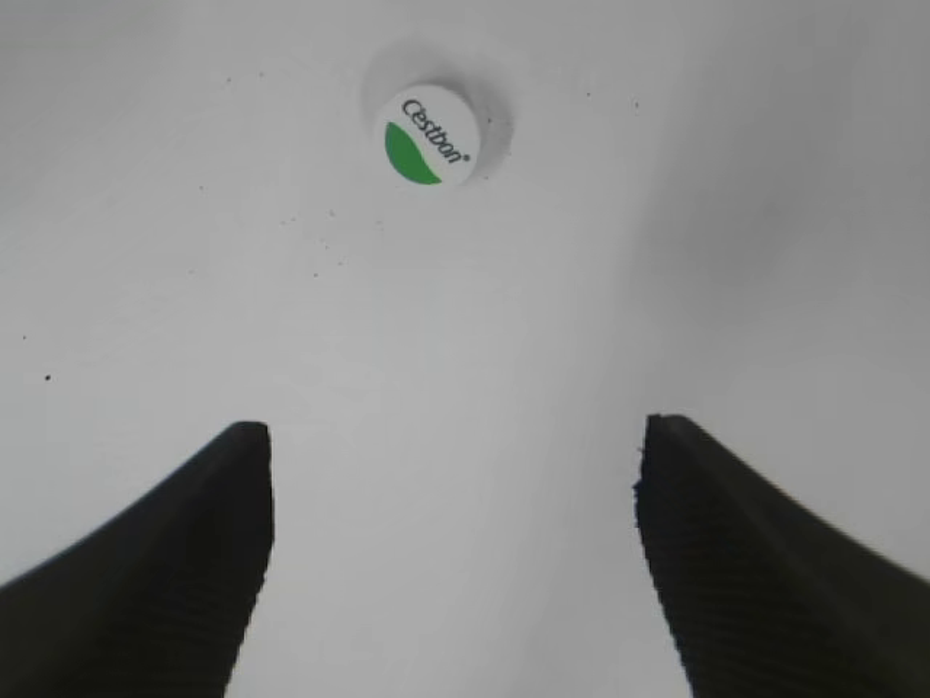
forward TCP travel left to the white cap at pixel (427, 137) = 3.9 inches.
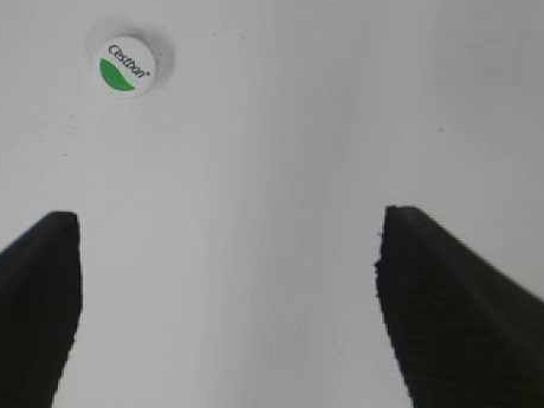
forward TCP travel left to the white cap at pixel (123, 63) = 6.9 inches.
